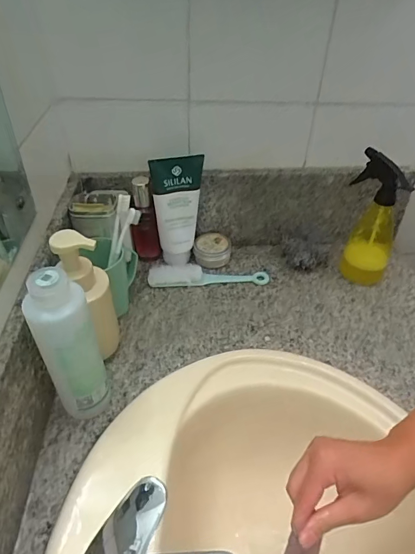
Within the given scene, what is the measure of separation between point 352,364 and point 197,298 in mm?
260

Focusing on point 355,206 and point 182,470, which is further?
point 355,206

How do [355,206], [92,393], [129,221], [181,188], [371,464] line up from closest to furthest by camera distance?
[371,464] < [92,393] < [129,221] < [181,188] < [355,206]

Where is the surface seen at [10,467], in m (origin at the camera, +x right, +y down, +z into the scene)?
(-0.192, 0.186, 0.392)

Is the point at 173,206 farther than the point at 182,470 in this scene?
Yes

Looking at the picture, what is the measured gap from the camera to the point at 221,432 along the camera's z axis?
0.516 metres

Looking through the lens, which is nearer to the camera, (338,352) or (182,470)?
(182,470)

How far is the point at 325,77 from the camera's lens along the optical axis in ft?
2.004

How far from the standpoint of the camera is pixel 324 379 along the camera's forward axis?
54.0 centimetres

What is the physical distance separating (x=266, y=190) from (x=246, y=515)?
493 millimetres

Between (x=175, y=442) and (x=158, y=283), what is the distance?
0.266 meters

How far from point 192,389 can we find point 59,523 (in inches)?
8.05

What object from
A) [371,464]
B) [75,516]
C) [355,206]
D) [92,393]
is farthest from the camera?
[355,206]

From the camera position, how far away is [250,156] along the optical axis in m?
0.669

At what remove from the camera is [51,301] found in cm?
38.4

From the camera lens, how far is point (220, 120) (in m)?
0.608

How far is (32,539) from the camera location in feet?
1.332

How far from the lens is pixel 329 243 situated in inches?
30.19

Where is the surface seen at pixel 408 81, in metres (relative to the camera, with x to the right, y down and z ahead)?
(0.310, -0.302, 0.620)

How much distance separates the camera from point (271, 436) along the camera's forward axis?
51.8 centimetres

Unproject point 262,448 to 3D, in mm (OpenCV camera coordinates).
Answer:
(71, 219, 515)

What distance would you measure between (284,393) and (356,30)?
1.710 feet

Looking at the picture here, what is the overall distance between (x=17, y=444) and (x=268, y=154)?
1.797 ft
